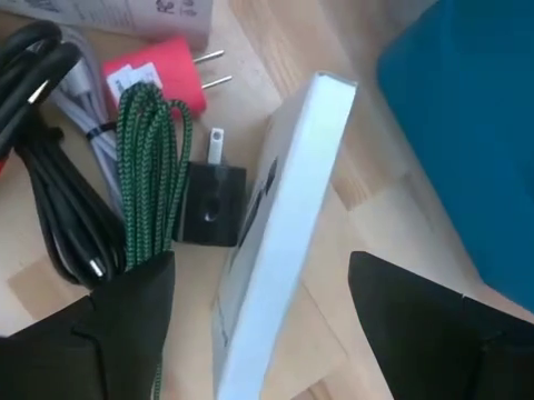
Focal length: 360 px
**Along the horizontal axis, is the white box at pixel column 308, row 122 right of the end effector? Reply YES or NO.**
YES

**If the white box at pixel column 308, row 122 stays put, which way does the black plug go to reach it, right or left?**
Right

**For moving the white box at pixel column 308, row 122 to the black plug, state the direction in the image: up or down.**
Down

**Depth relative to the camera, the black plug vs the white box at pixel column 308, row 122: closer or farther?**
Farther

